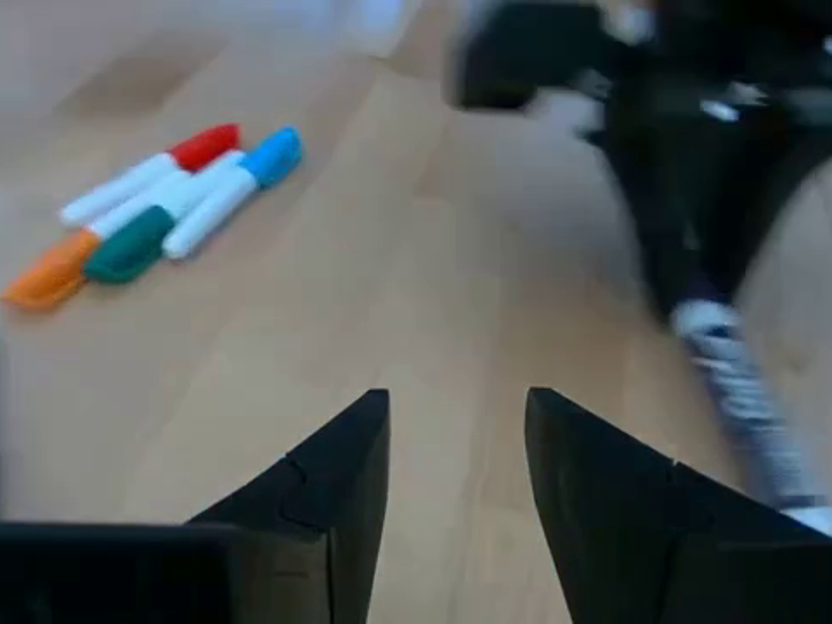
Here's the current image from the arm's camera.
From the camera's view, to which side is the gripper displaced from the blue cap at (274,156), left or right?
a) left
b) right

b

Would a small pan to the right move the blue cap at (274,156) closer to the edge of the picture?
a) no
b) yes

b

